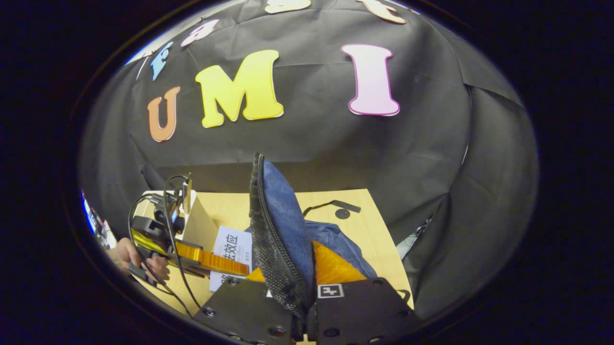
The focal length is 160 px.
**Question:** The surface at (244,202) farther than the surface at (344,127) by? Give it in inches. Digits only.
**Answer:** 6.3

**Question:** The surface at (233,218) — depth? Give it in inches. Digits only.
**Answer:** 22.6

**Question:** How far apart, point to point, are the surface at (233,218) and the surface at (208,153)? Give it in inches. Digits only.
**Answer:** 13.1

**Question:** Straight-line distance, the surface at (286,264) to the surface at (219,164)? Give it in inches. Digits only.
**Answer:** 26.0

